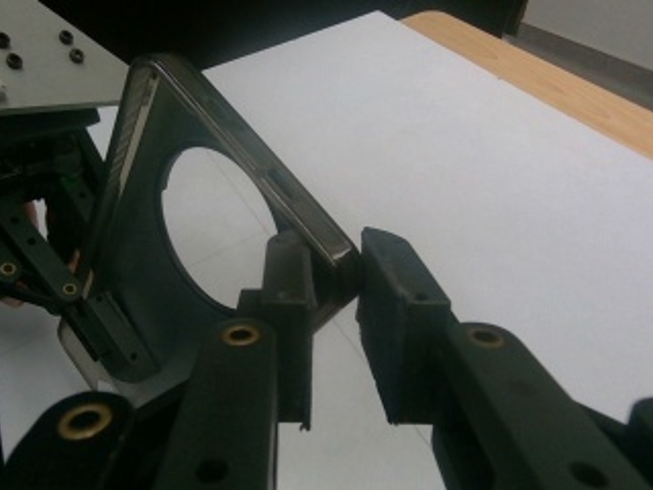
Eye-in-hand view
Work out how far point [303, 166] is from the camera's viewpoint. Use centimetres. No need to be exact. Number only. 38
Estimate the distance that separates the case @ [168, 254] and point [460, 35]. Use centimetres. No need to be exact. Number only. 54
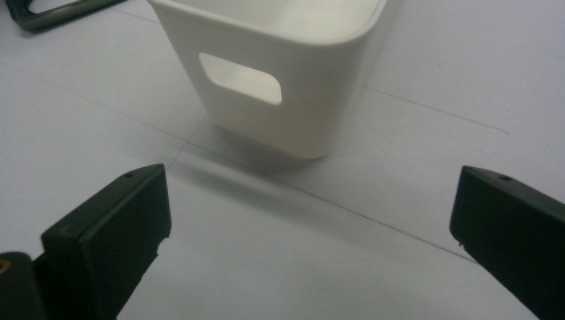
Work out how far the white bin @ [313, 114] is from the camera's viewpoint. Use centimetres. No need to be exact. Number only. 13
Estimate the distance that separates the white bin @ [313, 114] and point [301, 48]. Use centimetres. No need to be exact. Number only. 4
